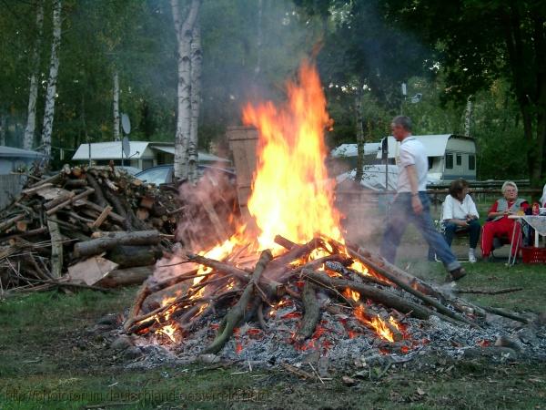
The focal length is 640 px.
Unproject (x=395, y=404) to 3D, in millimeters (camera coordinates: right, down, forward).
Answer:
(805, 1313, 4199)

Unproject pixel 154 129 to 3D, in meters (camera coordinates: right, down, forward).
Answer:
(-9.10, -5.76, 48.97)

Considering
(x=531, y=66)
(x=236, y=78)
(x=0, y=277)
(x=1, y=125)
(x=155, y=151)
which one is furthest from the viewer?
(x=1, y=125)

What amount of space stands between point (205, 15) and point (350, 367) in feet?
91.5

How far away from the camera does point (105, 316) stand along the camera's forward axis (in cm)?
719

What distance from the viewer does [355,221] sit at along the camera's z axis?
15.7 metres

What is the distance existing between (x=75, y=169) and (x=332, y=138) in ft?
55.6

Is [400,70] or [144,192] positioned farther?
[400,70]

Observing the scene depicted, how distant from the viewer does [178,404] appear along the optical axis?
14.1 ft

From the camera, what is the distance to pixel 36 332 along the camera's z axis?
6.84 meters

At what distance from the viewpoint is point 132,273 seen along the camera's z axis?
987 cm

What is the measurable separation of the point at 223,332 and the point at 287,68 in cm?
1205

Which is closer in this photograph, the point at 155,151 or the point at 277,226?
the point at 277,226

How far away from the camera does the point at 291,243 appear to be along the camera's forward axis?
6.95 meters

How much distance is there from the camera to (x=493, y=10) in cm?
1368

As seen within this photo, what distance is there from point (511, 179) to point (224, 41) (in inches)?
661

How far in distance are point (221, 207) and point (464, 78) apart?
8669mm

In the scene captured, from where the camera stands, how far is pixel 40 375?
5133 mm

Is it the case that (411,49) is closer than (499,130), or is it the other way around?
(411,49)

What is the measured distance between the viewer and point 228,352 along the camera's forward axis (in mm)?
5426

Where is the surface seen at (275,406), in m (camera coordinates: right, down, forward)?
(0.01, 1.32, 4.20)

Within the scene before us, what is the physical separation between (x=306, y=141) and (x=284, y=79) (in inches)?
285

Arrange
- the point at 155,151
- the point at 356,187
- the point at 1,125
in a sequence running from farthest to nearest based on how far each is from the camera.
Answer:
the point at 1,125
the point at 155,151
the point at 356,187
